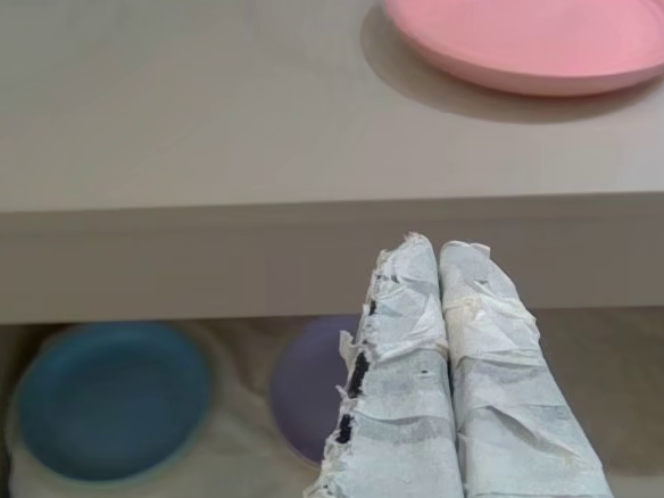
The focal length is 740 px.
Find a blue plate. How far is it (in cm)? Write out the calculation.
Position in the image: (113, 399)
Opposite edges: (13, 402), (209, 402)
Size in the image = 209 − 13 = 196 px
Actual size ≈ 19.5 cm
Distance = focal length × actual size / size in the image = 740 × 19.5 / 196 = 73.6 cm
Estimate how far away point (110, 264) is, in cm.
39.6
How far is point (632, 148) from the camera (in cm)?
38.9
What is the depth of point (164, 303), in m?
0.424
